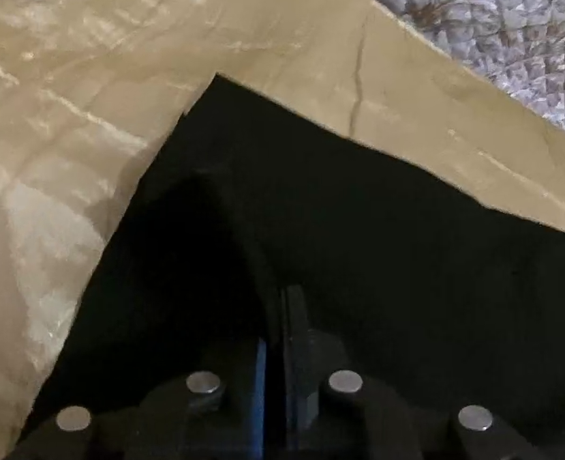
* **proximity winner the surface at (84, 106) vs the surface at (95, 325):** the surface at (95, 325)
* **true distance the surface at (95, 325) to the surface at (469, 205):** 20.3 cm
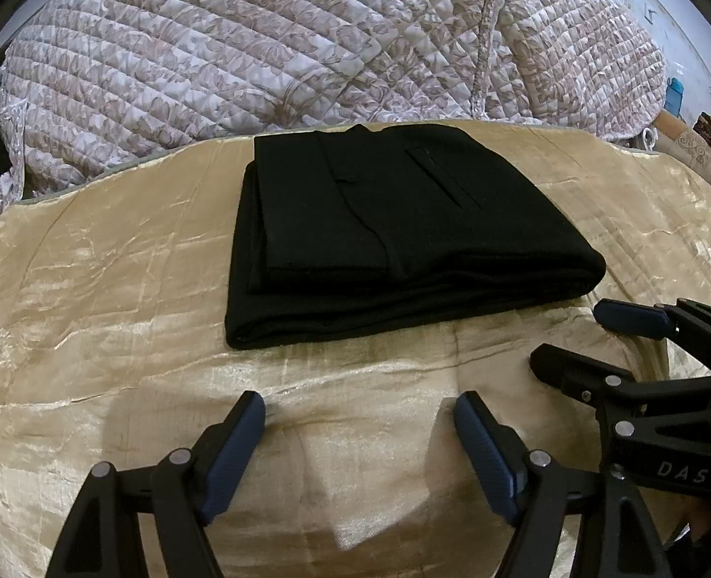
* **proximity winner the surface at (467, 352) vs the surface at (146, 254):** the surface at (467, 352)
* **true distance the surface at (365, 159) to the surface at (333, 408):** 16.6 cm
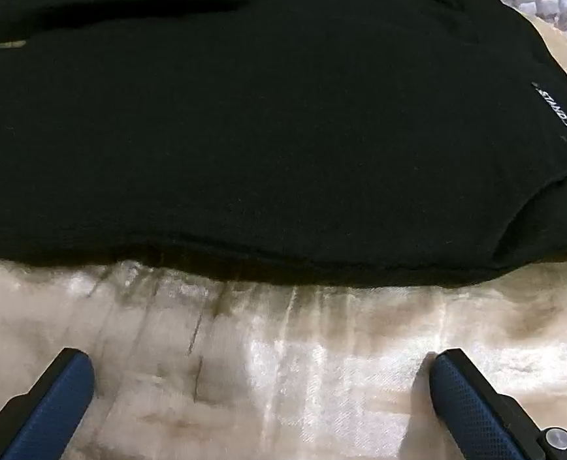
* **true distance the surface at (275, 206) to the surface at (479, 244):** 7.0 cm
